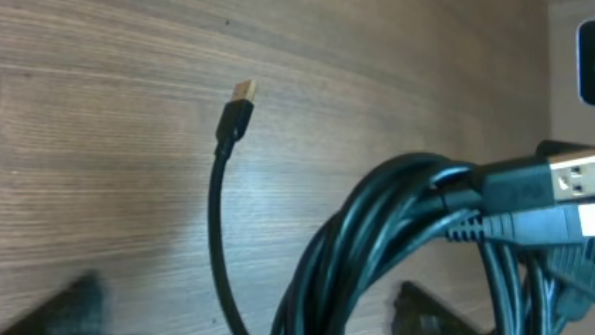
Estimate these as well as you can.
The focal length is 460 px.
Question: Give me the depth of the point at [88, 209].
(A) 211.8 cm (B) 26.1 cm (C) 52.4 cm (D) 105.3 cm
Answer: B

Question: Of the point at [259, 85] and the point at [14, 30], is the latter farther from the camera?
(A) No (B) Yes
Answer: A

Question: Where along the depth axis is the point at [160, 252], counting from the camera?
(A) 47.6 cm (B) 29.7 cm
Answer: B

Question: Say the depth of the point at [205, 37].
(A) 7.5 cm (B) 15.4 cm (C) 31.8 cm (D) 3.6 cm
Answer: C

Question: Tell me the distance from the camera to the point at [205, 20].
(A) 31.8 cm (B) 18.9 cm (C) 53.4 cm
Answer: A

Question: From the viewpoint of this shot, is the point at [214, 142] under 72 cm away?
(A) No (B) Yes
Answer: B

